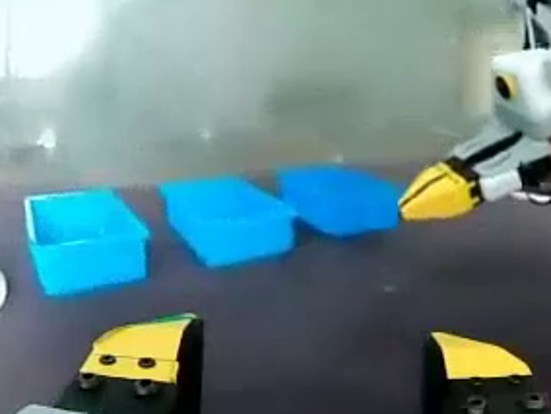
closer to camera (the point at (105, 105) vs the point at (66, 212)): point at (66, 212)
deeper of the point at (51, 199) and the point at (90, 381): point at (51, 199)
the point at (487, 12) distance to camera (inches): 41.3
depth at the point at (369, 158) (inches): 38.7
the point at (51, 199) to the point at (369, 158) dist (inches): 29.2
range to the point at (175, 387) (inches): 3.3
